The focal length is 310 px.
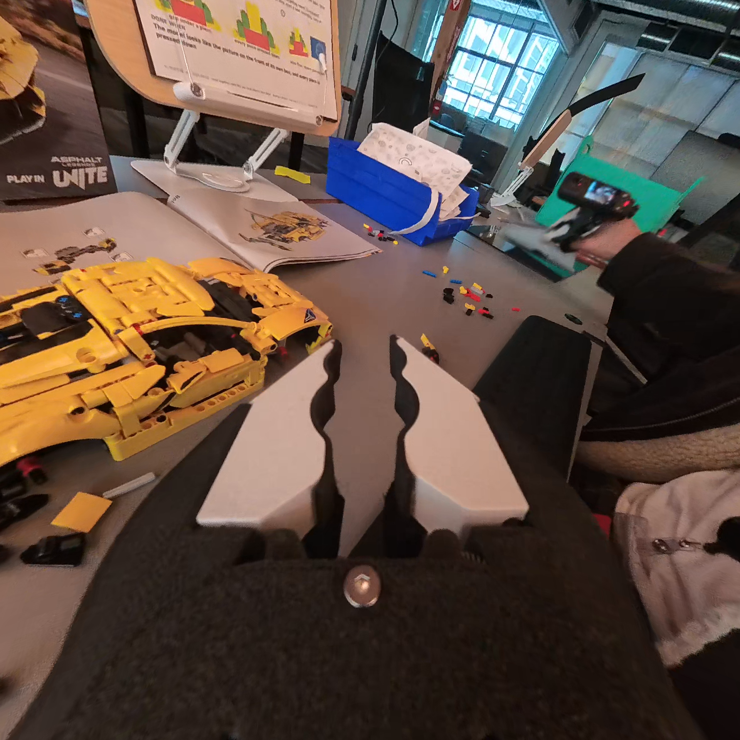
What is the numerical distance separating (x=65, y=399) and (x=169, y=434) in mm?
59

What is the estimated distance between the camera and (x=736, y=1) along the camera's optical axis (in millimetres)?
3423

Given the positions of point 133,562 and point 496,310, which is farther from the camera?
point 496,310

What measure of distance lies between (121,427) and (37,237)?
0.861ft

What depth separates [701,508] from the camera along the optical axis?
237mm

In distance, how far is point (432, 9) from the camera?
4.60 meters

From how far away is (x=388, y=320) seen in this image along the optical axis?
38.5 centimetres

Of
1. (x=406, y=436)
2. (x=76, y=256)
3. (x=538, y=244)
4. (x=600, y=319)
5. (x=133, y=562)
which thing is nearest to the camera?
(x=133, y=562)

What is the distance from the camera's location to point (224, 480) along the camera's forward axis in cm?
7.1

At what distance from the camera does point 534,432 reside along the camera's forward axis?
27.4 cm

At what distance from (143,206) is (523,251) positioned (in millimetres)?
861

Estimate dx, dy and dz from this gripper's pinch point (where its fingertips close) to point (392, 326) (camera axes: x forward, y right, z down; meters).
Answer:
(0.223, 0.027, -0.038)

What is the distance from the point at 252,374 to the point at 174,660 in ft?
0.67

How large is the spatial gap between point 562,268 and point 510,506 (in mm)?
890

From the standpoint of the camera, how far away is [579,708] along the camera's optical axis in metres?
0.04

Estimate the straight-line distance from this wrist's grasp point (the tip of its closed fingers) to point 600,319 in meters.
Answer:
0.70

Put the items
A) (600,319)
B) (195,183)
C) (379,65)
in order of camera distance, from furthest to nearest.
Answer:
(379,65)
(600,319)
(195,183)

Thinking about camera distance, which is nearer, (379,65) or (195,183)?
(195,183)

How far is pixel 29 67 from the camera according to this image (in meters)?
0.29

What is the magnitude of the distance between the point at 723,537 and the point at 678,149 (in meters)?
7.06

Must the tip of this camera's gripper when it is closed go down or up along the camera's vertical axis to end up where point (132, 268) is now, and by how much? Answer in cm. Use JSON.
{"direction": "up", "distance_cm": 5.2}

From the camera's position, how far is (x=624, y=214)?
53.2cm

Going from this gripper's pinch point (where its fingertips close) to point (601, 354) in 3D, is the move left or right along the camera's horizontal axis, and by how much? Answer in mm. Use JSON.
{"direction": "right", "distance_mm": 404}

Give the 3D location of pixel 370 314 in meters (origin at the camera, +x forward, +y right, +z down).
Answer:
(0.380, 0.000, -0.068)

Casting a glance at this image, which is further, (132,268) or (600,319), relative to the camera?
(600,319)

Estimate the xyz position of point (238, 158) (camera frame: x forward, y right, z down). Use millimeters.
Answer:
(2683, -1134, -1823)

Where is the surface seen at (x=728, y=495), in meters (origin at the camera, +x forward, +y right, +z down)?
(0.231, 0.267, 0.093)
